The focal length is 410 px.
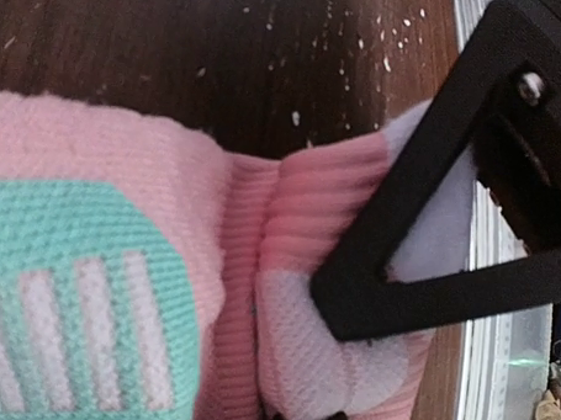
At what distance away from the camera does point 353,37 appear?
0.151 metres

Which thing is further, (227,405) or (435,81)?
(435,81)

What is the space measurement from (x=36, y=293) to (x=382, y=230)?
0.060 meters

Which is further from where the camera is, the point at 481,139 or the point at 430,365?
the point at 430,365

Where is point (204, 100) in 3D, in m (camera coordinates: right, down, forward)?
(-0.018, -0.026, 0.095)

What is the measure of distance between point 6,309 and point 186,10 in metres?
0.080

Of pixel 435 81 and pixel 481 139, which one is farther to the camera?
pixel 435 81

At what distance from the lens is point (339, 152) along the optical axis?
0.087 metres

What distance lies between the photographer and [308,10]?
0.428 feet

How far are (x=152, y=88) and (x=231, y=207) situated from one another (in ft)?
0.106

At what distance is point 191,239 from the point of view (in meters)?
0.069

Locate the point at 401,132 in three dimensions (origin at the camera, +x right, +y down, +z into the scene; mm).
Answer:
(26, -17, 86)

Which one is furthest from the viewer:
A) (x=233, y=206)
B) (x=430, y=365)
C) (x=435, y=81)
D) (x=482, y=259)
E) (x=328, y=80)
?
(x=482, y=259)

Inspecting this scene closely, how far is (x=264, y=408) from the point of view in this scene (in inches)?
3.39

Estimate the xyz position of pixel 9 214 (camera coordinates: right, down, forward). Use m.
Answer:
(-0.033, 0.000, 0.044)

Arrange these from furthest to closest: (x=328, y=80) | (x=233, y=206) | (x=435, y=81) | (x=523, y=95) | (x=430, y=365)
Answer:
(x=435, y=81), (x=430, y=365), (x=328, y=80), (x=233, y=206), (x=523, y=95)

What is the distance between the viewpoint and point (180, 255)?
0.063 m

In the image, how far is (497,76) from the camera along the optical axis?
68 millimetres

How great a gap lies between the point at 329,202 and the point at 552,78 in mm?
51

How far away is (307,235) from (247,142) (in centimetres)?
3.3

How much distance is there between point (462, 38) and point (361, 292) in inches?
11.28

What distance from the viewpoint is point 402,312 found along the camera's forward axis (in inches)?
2.93

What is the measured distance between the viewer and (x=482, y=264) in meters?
0.258
